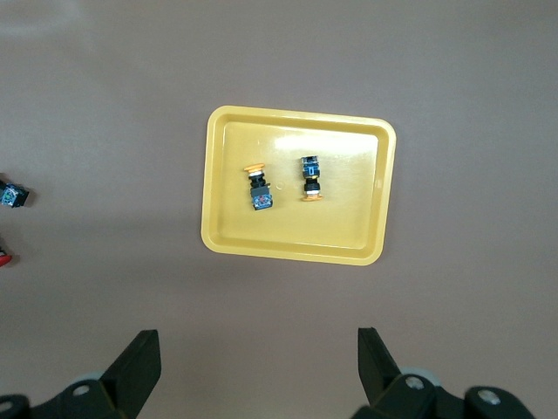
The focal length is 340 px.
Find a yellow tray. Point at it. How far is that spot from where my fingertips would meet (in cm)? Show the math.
Where the fingertips would meet: at (258, 333), depth ~ 16.4 cm
Yellow tray: at (337, 229), depth ~ 63.8 cm
Forward = object depth - fingertip depth = 63.8 - 16.4 = 47.4 cm
Right of the fingertips ~ 11.8 cm
Down from the fingertips ~ -2.5 cm
Straight-line distance = sqrt(forward**2 + right**2 + down**2) = sqrt(47.4**2 + 11.8**2 + (-2.5)**2) = 48.9 cm
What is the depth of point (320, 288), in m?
0.651
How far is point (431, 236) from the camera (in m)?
0.632
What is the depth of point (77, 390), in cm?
10.2
